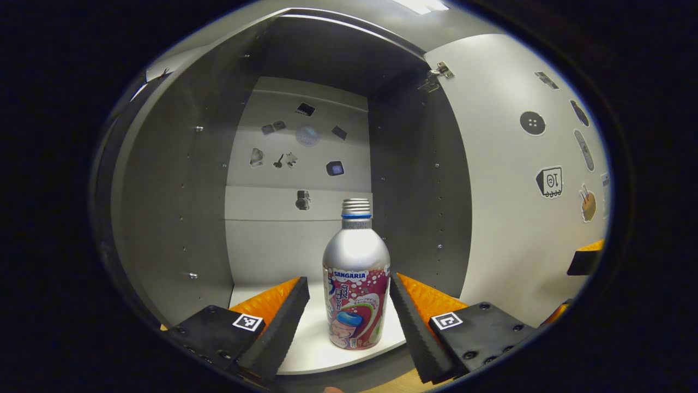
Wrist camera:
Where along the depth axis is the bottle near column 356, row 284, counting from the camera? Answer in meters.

0.129 m.

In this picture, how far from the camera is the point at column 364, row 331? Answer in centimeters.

12.7 cm.

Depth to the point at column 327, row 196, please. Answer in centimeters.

39.4 cm.

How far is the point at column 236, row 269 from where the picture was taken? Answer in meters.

0.287 m.

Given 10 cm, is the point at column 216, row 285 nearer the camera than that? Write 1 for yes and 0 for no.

0

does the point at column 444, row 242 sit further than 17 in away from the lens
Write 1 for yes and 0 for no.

0

